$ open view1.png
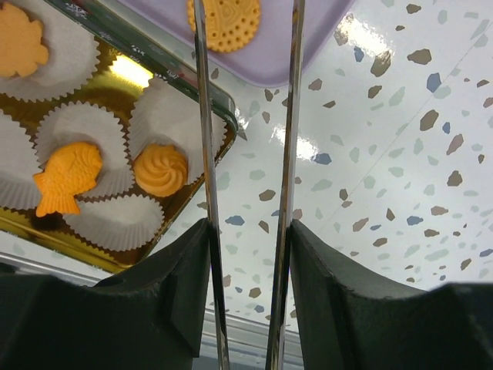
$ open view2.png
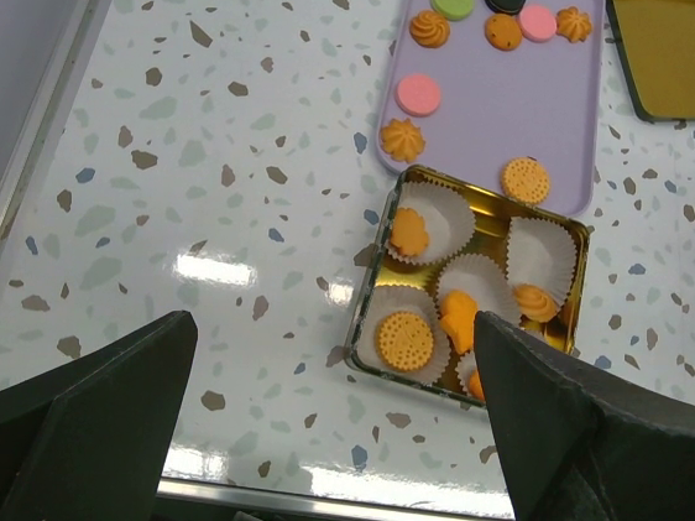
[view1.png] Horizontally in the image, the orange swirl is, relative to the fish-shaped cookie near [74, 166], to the right.
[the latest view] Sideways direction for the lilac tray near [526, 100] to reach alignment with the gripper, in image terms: left.
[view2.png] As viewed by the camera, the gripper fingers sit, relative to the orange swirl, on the left.
